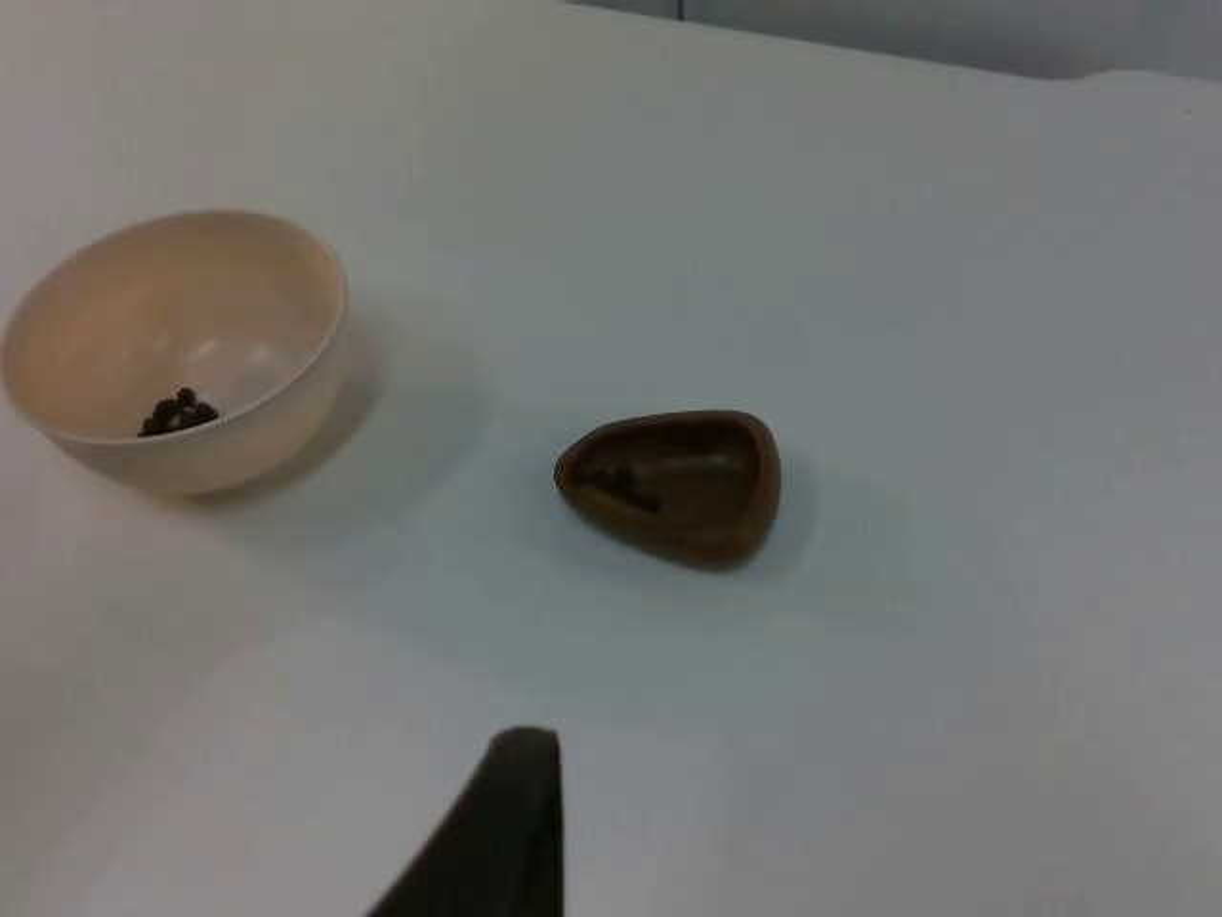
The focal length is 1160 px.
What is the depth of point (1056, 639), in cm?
44.5
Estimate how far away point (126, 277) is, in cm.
54.3
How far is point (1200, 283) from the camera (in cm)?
57.0
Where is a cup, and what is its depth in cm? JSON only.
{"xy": [674, 480], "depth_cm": 50.0}
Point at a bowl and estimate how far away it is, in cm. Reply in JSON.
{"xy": [176, 316], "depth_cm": 56.0}
